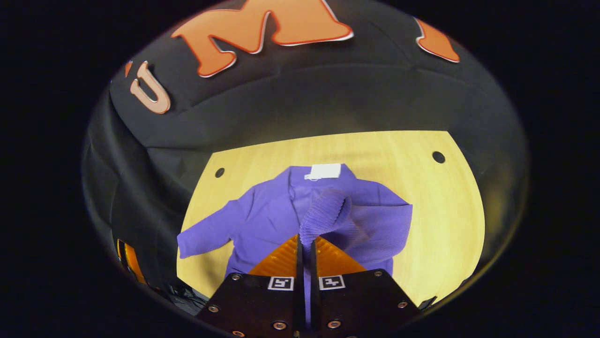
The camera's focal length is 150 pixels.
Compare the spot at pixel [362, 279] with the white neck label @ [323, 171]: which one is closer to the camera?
The spot at pixel [362, 279]

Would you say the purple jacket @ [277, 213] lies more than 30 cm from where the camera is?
Yes

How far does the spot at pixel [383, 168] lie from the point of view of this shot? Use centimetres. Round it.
Approx. 41 cm

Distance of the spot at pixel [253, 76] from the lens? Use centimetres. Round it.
Approx. 28 cm

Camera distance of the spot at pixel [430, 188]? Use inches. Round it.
Approx. 12 in

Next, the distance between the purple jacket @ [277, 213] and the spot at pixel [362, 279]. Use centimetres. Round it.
Approx. 35 cm

